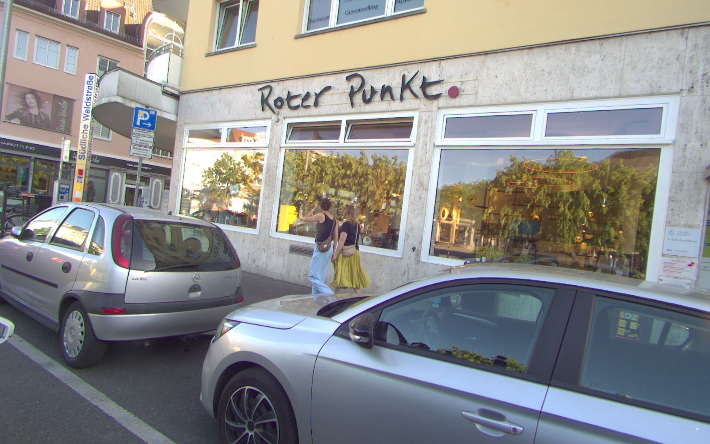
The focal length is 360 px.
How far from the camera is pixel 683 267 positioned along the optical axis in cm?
466

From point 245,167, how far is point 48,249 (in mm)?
12024

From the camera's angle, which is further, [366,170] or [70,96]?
[70,96]

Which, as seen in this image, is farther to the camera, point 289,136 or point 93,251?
point 289,136

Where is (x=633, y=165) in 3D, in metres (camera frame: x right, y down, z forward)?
(6.35, -1.46, 8.36)

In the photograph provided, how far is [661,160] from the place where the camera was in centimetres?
598

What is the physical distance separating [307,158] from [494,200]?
10.3 metres

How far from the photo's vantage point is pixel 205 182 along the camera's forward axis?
1083 centimetres

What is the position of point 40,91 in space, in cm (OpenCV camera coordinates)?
(-1859, -797, 2146)

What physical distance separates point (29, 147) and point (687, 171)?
2890 cm

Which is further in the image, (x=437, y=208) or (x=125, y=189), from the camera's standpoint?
(x=125, y=189)

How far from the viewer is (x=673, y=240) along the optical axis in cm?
469

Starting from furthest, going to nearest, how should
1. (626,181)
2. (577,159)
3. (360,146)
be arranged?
(626,181)
(360,146)
(577,159)

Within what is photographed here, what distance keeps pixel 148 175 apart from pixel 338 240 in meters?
24.2

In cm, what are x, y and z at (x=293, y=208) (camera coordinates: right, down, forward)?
(-152, -54, 869)

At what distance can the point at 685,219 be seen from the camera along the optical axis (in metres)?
4.68

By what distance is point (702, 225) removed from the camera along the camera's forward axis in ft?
15.0

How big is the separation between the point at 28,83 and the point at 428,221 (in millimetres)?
26289

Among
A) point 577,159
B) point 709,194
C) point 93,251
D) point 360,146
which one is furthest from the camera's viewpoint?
point 360,146

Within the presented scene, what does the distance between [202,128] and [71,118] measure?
18914 millimetres

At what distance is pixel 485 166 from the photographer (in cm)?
1118

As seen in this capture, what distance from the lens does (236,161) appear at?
38.3 feet

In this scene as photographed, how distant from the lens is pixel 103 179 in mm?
23868
